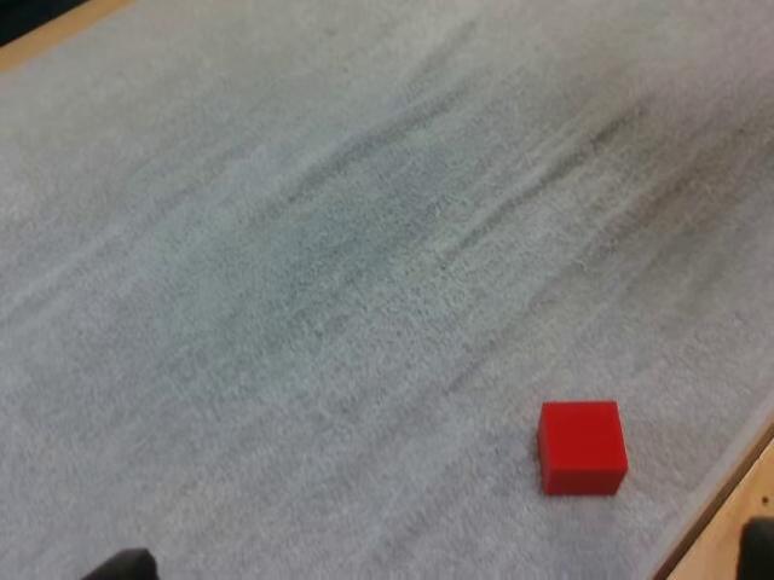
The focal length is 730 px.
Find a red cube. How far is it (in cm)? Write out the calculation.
Position in the image: (582, 446)
Edges: (582, 401), (582, 494)
Apparent span = 494 - 401 = 93 px
Real span ≈ 4.7 cm
Depth = focal length × real span / apparent span = 730 × 4.7 / 93 = 36.9 cm
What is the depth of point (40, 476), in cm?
40.4
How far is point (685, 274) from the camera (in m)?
0.464
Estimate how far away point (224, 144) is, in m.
0.577
